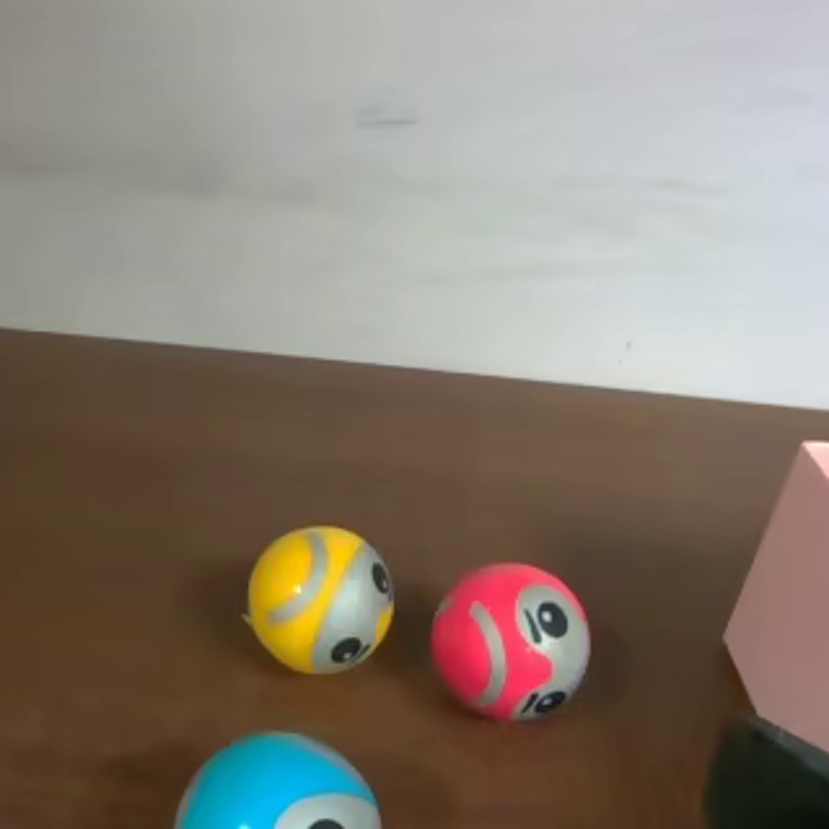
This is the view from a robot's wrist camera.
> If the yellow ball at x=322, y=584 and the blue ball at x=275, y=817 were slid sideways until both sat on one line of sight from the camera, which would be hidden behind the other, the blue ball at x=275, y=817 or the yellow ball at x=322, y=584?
the yellow ball
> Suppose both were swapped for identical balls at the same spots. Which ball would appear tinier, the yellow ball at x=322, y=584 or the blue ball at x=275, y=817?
the yellow ball
